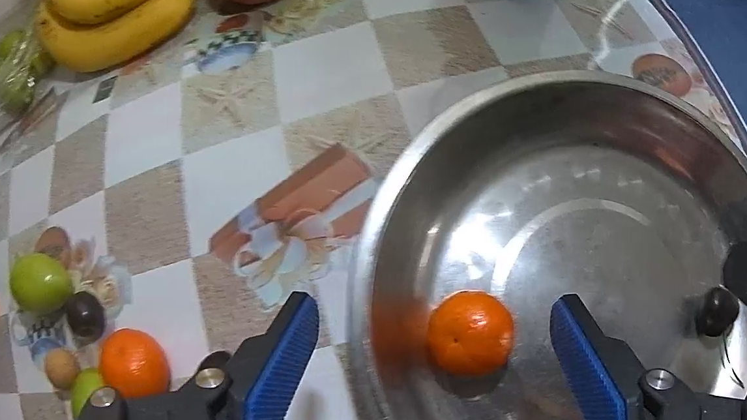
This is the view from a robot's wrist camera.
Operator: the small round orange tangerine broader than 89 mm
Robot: No.
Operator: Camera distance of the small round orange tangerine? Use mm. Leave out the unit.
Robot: 148
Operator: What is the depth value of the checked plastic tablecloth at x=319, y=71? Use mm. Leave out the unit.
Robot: 227
